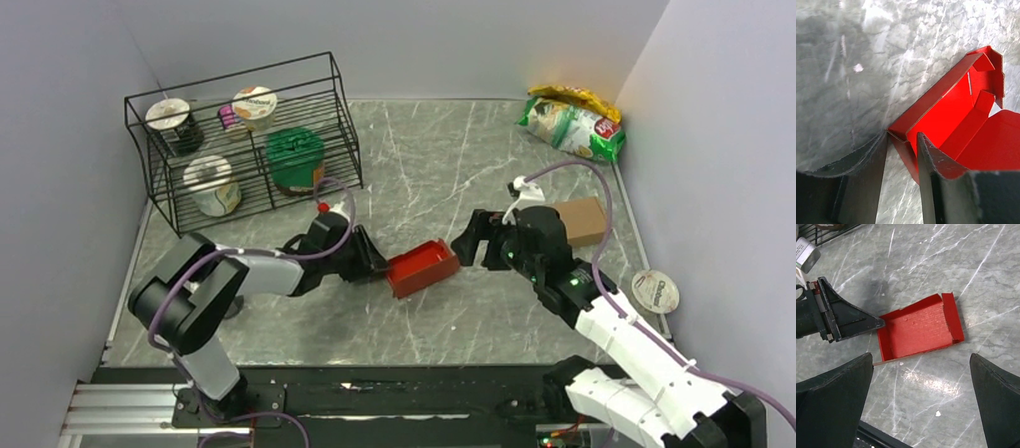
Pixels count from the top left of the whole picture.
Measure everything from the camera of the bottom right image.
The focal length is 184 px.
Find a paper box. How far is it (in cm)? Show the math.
Position in the image: (917, 329)
Edge pixels: (912, 304), (924, 352)
Size in the image = √((924 - 912)² + (352 - 304)²) = 49 px
True size ≈ 8.4 cm
Distance = focal length × true size / size in the image = 184 × 8.4 / 49 = 31.5 cm
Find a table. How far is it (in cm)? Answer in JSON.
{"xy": [1008, 294], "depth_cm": 27.1}
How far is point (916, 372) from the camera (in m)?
0.323
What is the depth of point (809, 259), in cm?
27.6
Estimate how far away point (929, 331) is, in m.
0.315
